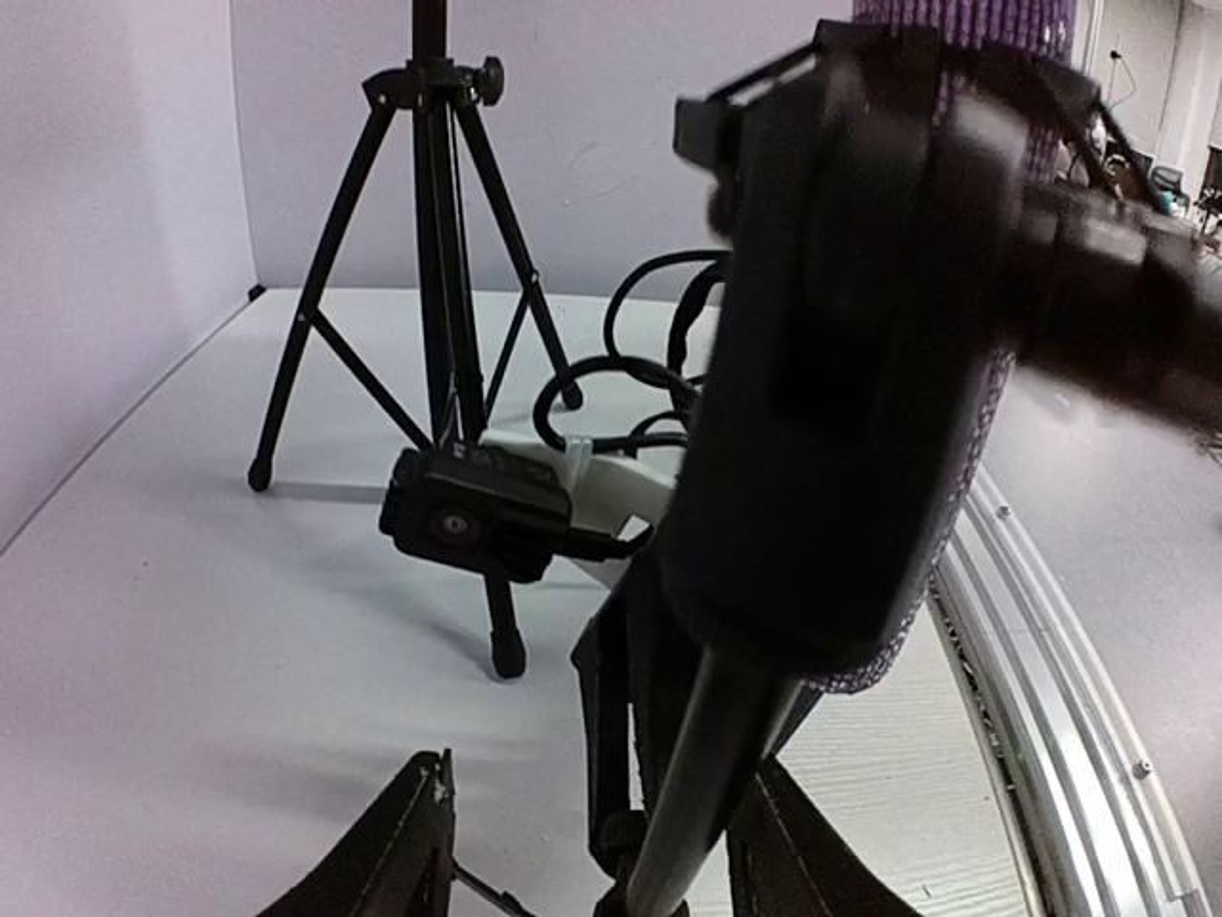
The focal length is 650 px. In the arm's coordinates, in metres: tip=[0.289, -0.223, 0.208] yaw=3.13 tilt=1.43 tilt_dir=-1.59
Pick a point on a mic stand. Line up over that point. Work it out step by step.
Mic stand: at (443, 94)
Spot straight below the gripper: below the picture
Offset right in the picture ≈ -0.077 m
Offset up in the picture ≈ 0.298 m
Picture right, in the arm's axes = (cos(yaw), sin(yaw)) = (cos(3.13), sin(3.13)) = (-1.000, 0.012)
Picture up, in the arm's axes = (-sin(yaw), cos(yaw)) = (-0.012, -1.000)
Move = offset right × picture right + offset up × picture up = -0.077 × (-1.000, 0.012) + 0.298 × (-0.012, -1.000) = (0.073, -0.299) m
Goal = tip + move = (0.289, -0.223) + (0.073, -0.299) = (0.362, -0.522) m
Distance to move = √(0.073² + (-0.299)²) = 0.308 m
Lined up before the move (within 0.02 m)? 0.308 ≥ 0.02, so no
